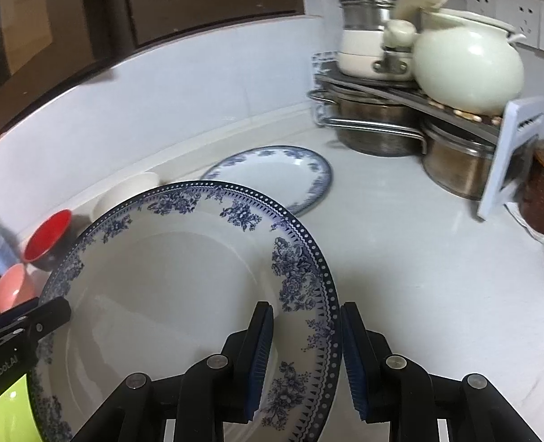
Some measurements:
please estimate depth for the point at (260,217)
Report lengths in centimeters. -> I'd say 15.7 cm.
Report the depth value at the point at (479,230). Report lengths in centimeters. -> 27.7 cm.
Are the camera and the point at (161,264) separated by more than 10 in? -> Nope.
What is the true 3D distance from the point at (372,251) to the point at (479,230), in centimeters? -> Best guess: 15.3 cm.
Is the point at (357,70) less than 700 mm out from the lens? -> Yep.
